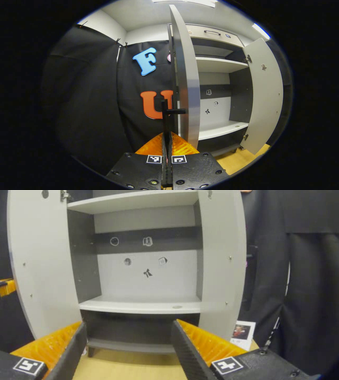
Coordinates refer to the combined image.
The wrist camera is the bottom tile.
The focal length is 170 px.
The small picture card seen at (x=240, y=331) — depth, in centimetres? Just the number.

78.6

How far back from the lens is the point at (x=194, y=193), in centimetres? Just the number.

46.5

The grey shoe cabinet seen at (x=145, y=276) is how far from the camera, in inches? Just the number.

37.3

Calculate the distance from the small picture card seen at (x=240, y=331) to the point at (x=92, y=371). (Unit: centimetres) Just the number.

77.4

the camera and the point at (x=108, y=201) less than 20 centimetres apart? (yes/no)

no

